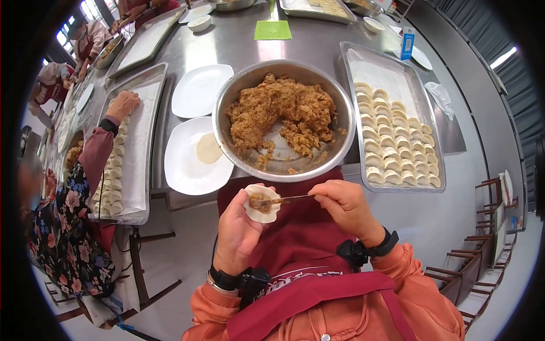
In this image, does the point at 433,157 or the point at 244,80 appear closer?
the point at 244,80

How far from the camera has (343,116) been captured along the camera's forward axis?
13.37 inches

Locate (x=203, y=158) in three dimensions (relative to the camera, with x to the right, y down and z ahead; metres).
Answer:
(-0.177, -0.041, 0.357)

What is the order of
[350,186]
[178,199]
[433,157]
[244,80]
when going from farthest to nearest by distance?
1. [178,199]
2. [433,157]
3. [244,80]
4. [350,186]

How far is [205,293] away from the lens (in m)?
0.229

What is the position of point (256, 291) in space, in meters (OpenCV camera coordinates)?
(-0.047, 0.200, 0.255)

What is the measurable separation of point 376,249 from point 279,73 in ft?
1.377

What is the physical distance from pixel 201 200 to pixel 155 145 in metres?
0.483

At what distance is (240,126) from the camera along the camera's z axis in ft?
1.068

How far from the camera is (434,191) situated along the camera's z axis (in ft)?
1.135

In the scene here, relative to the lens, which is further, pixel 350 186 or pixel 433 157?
pixel 433 157

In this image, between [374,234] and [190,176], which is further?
[190,176]

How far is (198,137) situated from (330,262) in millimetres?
431

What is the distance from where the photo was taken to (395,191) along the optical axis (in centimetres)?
34.1

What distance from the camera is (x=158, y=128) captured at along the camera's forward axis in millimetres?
398

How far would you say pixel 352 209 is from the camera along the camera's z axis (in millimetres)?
228

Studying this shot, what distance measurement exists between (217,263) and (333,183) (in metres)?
0.217

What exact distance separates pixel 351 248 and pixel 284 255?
0.156m

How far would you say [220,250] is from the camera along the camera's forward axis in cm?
23.8

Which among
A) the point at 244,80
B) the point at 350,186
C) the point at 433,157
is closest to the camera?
the point at 350,186

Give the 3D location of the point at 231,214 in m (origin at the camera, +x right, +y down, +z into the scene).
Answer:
(-0.078, 0.055, 0.249)

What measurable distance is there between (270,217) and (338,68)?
51.9 cm

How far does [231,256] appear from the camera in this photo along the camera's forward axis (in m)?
0.238
